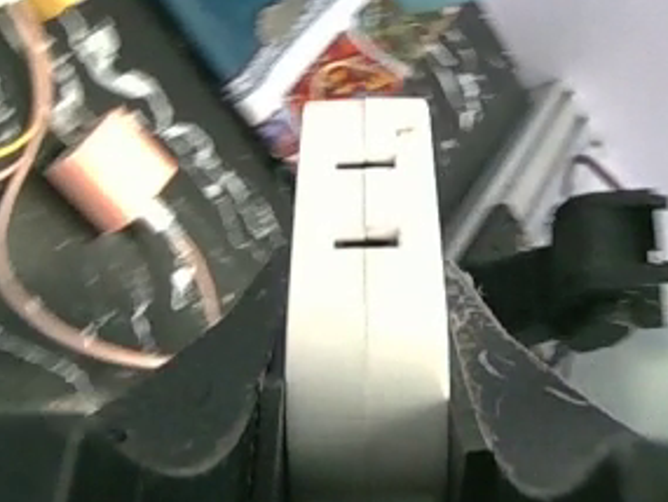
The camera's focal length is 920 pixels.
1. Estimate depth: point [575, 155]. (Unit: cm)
Approximately 83.2 centimetres
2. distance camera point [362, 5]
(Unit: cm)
Approximately 64.7 centimetres
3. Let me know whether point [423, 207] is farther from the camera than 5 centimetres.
Yes
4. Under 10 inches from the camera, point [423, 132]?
Yes
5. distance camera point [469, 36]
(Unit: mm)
Approximately 758 millimetres
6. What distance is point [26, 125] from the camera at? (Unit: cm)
Approximately 43.1 centimetres
